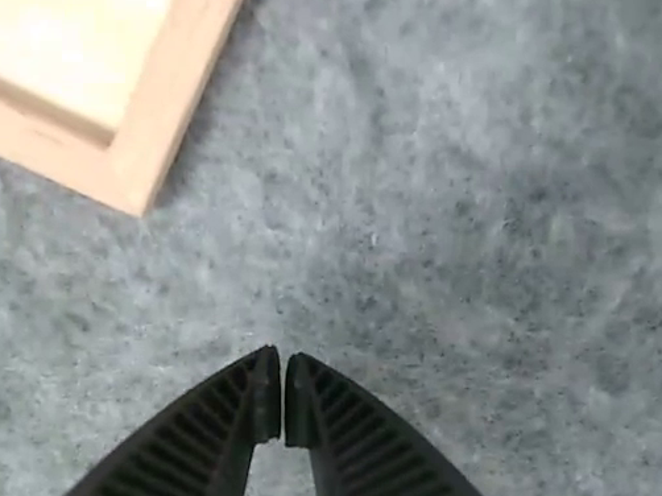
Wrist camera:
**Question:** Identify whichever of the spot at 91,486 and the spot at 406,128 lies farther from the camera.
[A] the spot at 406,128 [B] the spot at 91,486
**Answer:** A

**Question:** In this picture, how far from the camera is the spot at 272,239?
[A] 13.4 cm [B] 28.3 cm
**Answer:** A

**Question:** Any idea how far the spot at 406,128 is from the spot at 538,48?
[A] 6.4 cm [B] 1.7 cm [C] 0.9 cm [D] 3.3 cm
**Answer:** D

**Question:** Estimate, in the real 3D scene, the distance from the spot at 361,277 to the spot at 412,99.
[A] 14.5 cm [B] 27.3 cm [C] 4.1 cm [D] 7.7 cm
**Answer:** C

